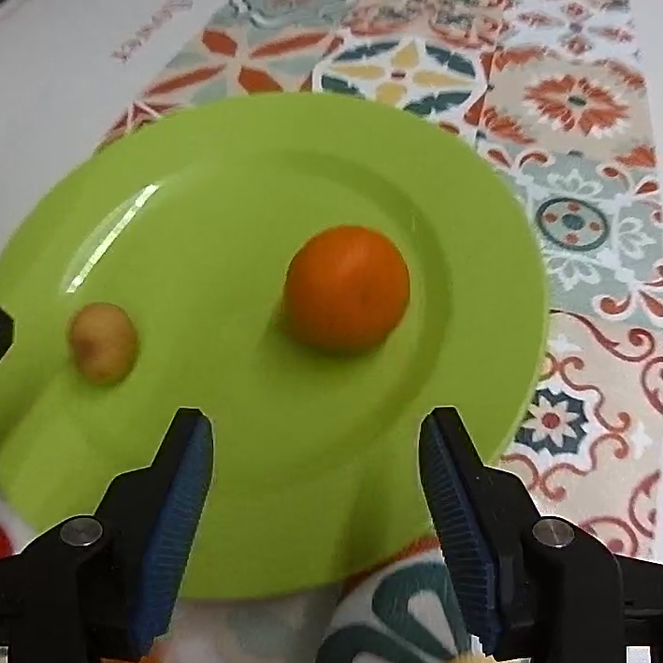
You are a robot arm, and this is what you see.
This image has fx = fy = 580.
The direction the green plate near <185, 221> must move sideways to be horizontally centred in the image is right.
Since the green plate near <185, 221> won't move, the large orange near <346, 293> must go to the left in the image to meet it.
